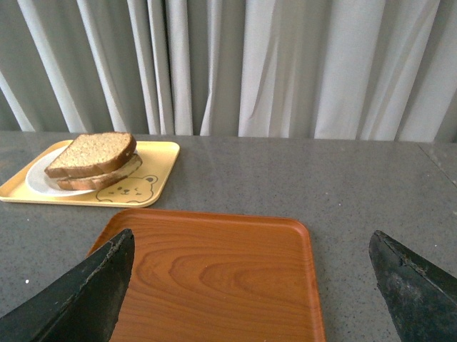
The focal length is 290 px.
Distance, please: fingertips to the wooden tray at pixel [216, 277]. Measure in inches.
11.2

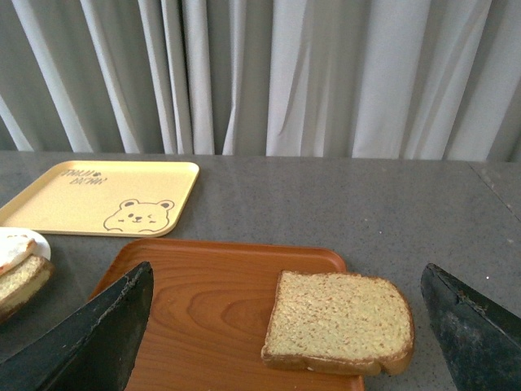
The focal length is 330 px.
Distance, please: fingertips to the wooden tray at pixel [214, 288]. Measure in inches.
12.5

